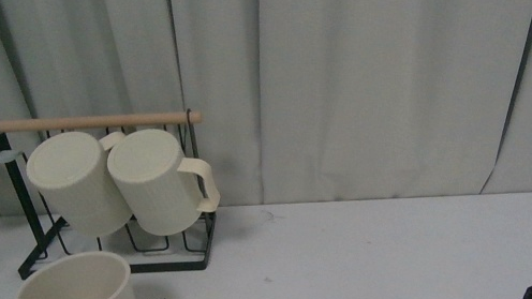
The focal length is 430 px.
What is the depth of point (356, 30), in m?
0.501
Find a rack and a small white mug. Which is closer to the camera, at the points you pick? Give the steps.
Rack: pixel (182, 121), depth: about 49.4 cm
Small white mug: pixel (67, 166), depth: about 42.6 cm
Comparison: 42.6 < 49.4
Closer to the camera: small white mug
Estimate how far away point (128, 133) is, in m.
0.521
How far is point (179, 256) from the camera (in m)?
0.541
